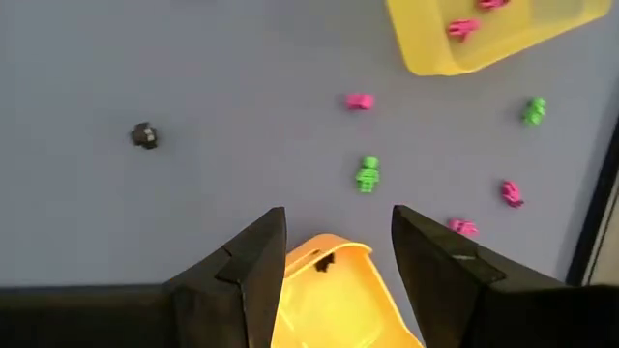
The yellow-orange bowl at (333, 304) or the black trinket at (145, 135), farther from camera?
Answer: The yellow-orange bowl is more distant.
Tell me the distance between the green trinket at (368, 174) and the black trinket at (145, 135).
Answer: Looks like 0.19m.
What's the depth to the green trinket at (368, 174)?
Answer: About 0.30m from the camera.
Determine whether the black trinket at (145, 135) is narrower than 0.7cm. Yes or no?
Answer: no
